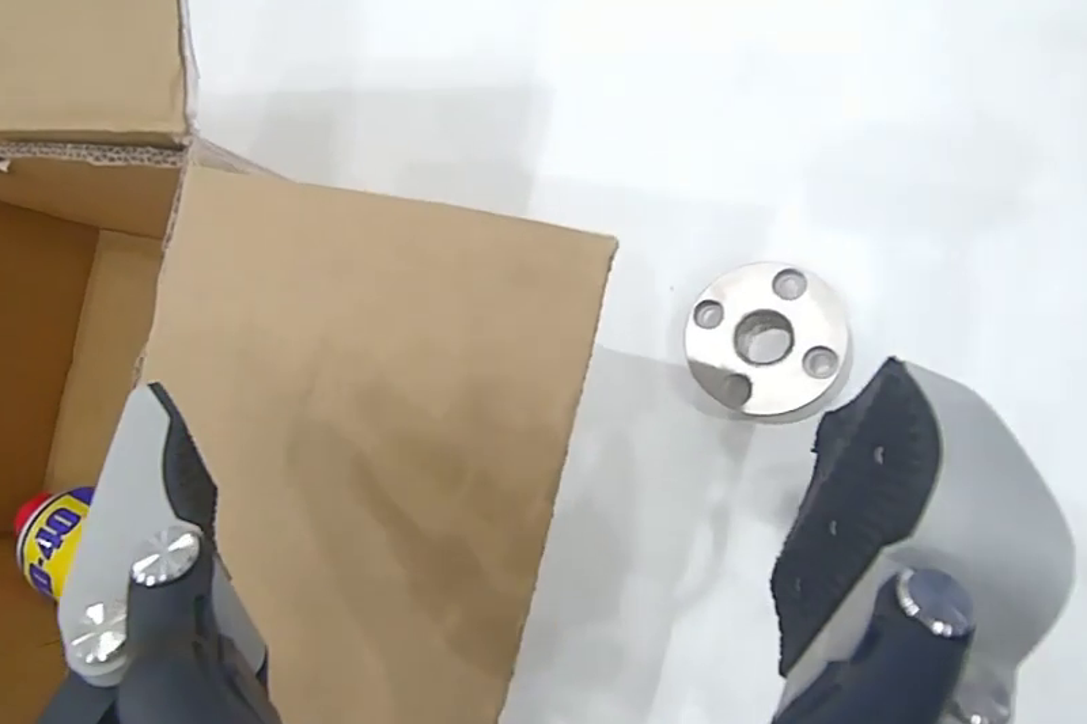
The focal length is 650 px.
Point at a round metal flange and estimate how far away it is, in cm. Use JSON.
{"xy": [764, 336], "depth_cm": 24.9}
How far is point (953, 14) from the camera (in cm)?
23.1
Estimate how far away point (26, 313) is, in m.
0.42
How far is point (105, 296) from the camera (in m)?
0.45
